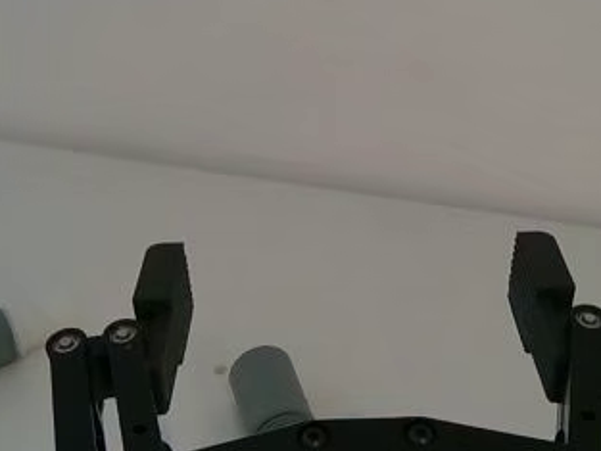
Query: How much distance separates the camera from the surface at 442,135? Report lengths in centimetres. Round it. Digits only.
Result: 43
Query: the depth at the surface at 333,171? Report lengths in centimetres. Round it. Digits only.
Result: 47
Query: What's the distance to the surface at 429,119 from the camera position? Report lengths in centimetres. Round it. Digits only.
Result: 43
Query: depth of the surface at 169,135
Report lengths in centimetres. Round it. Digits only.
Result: 50
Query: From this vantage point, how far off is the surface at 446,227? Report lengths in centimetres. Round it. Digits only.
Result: 44
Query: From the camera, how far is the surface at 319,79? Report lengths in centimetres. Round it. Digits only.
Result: 44
